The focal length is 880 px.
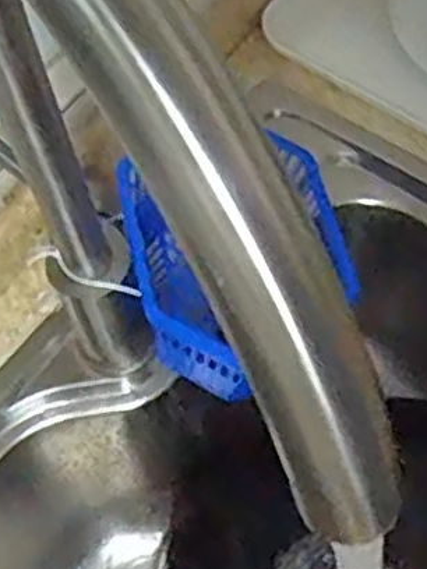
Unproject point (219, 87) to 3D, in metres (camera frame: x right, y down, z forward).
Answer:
(0.001, -0.034, 0.150)

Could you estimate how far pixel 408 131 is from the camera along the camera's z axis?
58.8 cm

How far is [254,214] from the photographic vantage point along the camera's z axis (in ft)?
0.496

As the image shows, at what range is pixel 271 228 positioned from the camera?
153mm

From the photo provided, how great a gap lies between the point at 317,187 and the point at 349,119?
13.2cm

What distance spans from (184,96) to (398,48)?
50.6 centimetres

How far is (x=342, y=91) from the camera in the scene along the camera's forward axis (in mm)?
608

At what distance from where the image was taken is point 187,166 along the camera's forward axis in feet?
0.488

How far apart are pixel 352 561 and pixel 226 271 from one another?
1.316 feet

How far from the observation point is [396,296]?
26.93 inches

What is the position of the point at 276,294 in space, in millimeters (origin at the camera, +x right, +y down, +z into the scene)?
(11, 2, 155)

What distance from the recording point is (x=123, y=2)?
0.149m

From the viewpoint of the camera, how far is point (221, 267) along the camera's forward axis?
153 mm

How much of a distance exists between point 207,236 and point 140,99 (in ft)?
0.086

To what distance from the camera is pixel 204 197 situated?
5.89 inches

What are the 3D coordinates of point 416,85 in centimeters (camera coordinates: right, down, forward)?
(14.1, -13.8, 60.2)

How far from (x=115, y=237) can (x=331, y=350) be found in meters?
0.303
